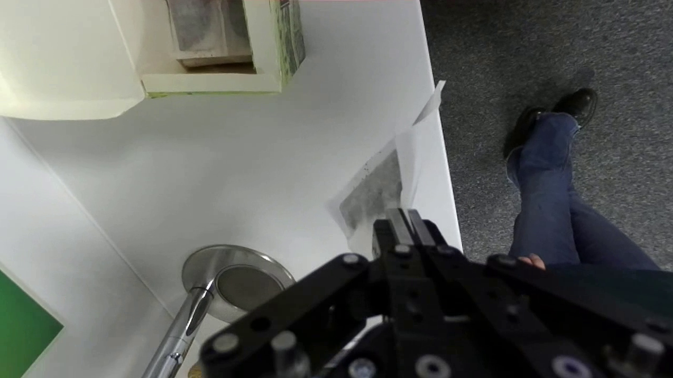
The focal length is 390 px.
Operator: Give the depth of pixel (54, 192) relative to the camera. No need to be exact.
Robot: approx. 602 mm
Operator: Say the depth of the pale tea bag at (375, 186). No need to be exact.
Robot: approx. 181 mm
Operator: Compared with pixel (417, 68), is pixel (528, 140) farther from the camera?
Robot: yep
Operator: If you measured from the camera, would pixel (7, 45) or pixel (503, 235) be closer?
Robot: pixel (7, 45)
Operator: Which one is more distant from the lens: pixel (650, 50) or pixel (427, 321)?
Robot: pixel (650, 50)
